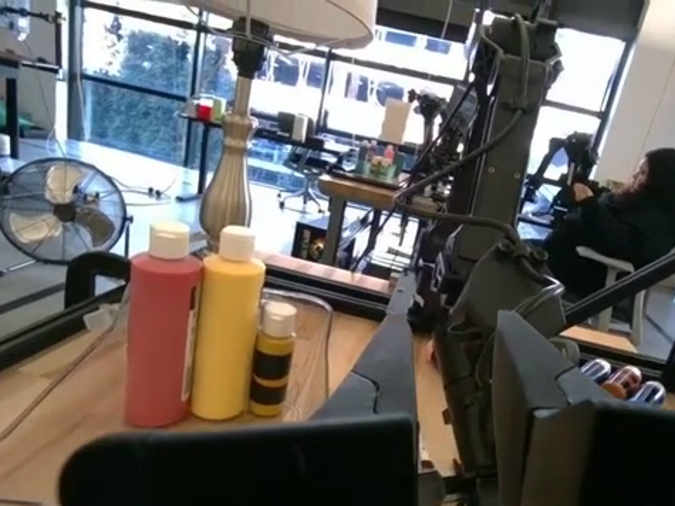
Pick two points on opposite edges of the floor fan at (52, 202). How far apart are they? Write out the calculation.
True size: about 57.9 cm
Opposite edges: (45, 160), (64, 263)
Size in the image = sqrt((64 - 45)^2 + (263 - 160)^2) = 105 px
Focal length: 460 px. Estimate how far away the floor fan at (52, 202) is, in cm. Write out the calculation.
Depth = focal length * true size / size in the image = 460 * 57.9 / 105 = 253.7 cm
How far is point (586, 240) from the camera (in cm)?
215.0
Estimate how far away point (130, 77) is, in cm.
420.5
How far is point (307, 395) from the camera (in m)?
0.46
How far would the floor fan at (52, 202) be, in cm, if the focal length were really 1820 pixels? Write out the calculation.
Depth = focal length * true size / size in the image = 1820 * 57.9 / 105 = 1003.6 cm
